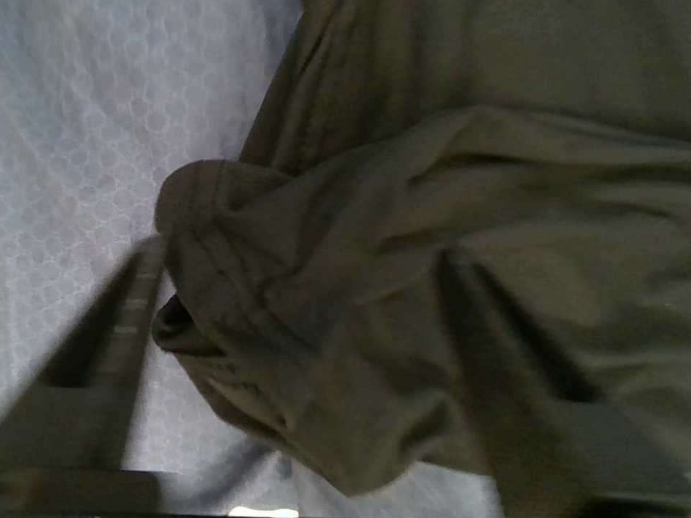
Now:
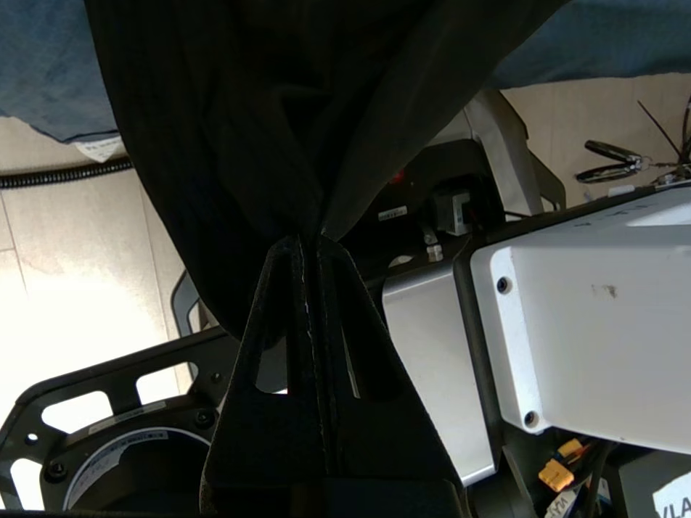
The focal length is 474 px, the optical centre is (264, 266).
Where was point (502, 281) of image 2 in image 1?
out of view
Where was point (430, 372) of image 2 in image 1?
out of view
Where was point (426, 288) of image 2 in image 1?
out of view
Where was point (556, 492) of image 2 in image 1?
out of view
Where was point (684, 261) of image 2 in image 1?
out of view
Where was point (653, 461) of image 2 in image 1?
out of view
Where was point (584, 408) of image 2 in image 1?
out of view
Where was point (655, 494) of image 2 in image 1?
out of view
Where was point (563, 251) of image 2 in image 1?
out of view
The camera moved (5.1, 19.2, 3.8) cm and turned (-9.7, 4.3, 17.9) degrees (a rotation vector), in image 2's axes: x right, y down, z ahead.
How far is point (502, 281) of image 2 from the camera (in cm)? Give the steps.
Same point in image 1: out of view, so can't triangulate
Depth ≈ 28.6 cm
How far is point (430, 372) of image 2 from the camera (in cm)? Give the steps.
Same point in image 1: out of view, so can't triangulate
Depth ≈ 28.0 cm
